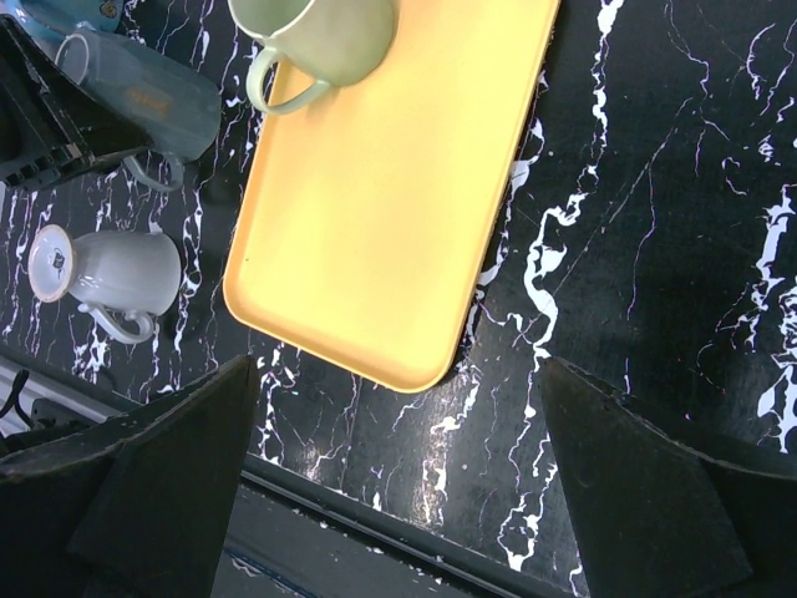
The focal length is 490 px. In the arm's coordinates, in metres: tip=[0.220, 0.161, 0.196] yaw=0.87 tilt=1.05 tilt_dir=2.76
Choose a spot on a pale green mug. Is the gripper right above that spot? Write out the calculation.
Pale green mug: pixel (336, 40)
Where the gripper would land: (539, 358)
Error right in the picture ~ -0.112 m
Error up in the picture ~ 0.213 m
Picture right, in the arm's axes = (cos(yaw), sin(yaw)) = (cos(0.87), sin(0.87)) = (0.645, 0.764)
Picture up, in the arm's axes = (-sin(yaw), cos(yaw)) = (-0.764, 0.645)
Move = error right * picture right + error up * picture up = -0.112 * (0.645, 0.764) + 0.213 * (-0.764, 0.645) = (-0.235, 0.052) m
Target = tip + move = (0.220, 0.161) + (-0.235, 0.052) = (-0.015, 0.213) m
Length of the move = sqrt((-0.235)**2 + 0.052**2) = 0.241 m
Lined up (within 0.02 m)? 0.241 >= 0.02, so no
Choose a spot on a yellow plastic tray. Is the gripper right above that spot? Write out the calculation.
Yellow plastic tray: pixel (375, 189)
Where the gripper would land: (539, 358)
Error right in the picture ~ -0.116 m
Error up in the picture ~ 0.126 m
Picture right, in the arm's axes = (cos(yaw), sin(yaw)) = (cos(0.87), sin(0.87)) = (0.645, 0.764)
Picture up, in the arm's axes = (-sin(yaw), cos(yaw)) = (-0.764, 0.645)
Move = error right * picture right + error up * picture up = -0.116 * (0.645, 0.764) + 0.126 * (-0.764, 0.645) = (-0.171, -0.007) m
Target = tip + move = (0.220, 0.161) + (-0.171, -0.007) = (0.049, 0.154) m
Length of the move = sqrt((-0.171)**2 + (-0.007)**2) = 0.171 m
Lined up (within 0.02 m)? 0.171 >= 0.02, so no
